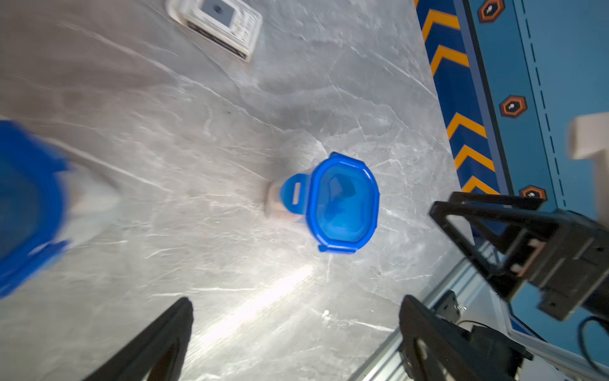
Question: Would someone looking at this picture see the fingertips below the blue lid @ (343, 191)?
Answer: yes

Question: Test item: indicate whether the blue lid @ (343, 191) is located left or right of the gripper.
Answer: right

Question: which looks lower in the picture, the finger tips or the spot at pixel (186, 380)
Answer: the spot at pixel (186, 380)

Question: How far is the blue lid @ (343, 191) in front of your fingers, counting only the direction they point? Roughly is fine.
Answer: 0.12 m

